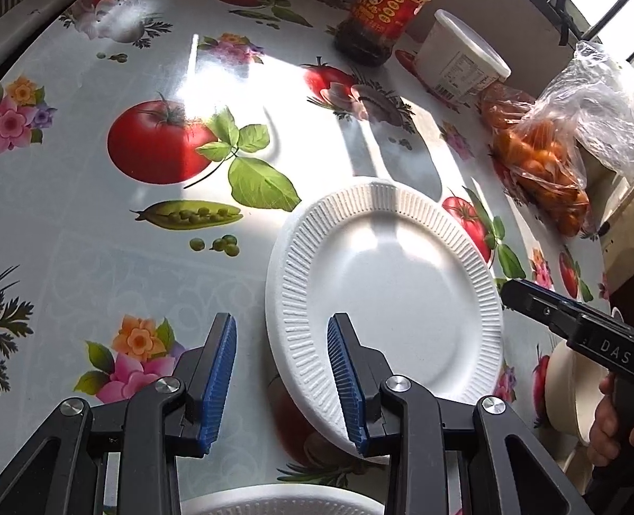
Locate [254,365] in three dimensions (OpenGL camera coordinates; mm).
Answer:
(-29, -52, -148)

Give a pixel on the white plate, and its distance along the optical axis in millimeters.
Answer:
(392, 287), 200 millimeters

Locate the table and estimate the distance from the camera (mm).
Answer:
[80, 255], 126 mm

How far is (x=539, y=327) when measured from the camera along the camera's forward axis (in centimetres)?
27.0

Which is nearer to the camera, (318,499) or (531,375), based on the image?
(318,499)

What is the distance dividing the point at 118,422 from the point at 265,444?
0.300 feet

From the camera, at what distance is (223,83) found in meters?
0.204

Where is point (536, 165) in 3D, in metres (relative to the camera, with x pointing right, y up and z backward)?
(0.289, 0.112, -0.338)

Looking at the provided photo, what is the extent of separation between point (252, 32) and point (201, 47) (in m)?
0.064

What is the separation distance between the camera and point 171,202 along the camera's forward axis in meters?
0.158

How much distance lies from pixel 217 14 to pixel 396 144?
0.216m

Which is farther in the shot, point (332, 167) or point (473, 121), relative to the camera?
point (473, 121)

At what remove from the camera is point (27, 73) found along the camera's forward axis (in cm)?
11.7

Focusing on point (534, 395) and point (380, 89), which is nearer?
point (534, 395)

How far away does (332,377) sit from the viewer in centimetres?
15.0

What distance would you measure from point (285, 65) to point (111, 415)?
274 mm

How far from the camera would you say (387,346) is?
7.19 inches

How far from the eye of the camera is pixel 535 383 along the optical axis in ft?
0.788

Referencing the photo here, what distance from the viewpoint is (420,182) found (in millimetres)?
254
